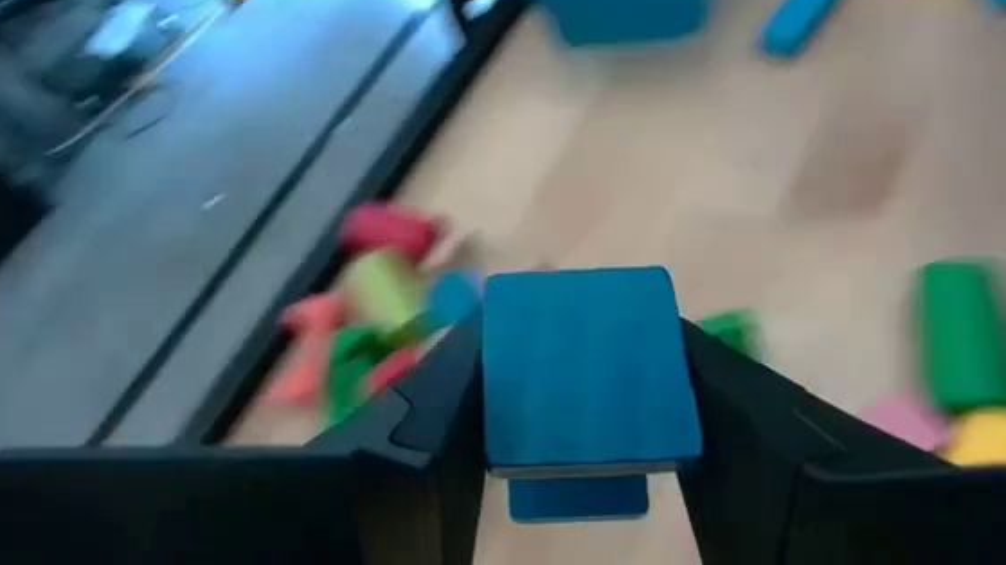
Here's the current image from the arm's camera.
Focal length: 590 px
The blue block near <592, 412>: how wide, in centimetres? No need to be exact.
Approximately 3 cm.

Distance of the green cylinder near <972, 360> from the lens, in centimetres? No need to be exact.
Approximately 22 cm.

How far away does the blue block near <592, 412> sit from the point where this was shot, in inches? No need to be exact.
Approximately 3 in.

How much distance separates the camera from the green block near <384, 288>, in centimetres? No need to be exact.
Approximately 33 cm.

